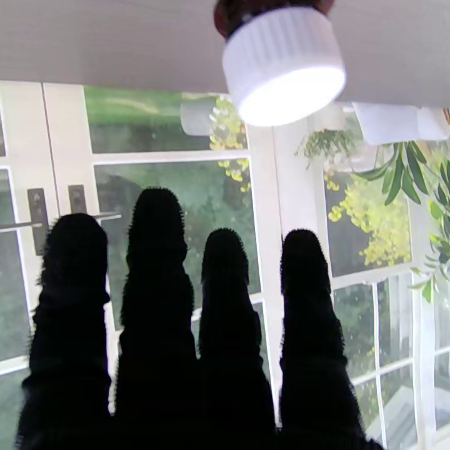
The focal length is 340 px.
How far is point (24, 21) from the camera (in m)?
0.263
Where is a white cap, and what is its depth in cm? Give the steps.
Pixel: (280, 65)
Endpoints: (227, 84), (339, 47)
Size in the image = sqrt((339 - 227)**2 + (84 - 47)**2) = 118 px
Actual size ~ 2.9 cm
Distance from the camera = focal length * actual size / size in the image = 340 * 2.9 / 118 = 8.4 cm
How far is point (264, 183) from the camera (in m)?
0.494
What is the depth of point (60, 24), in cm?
27.2
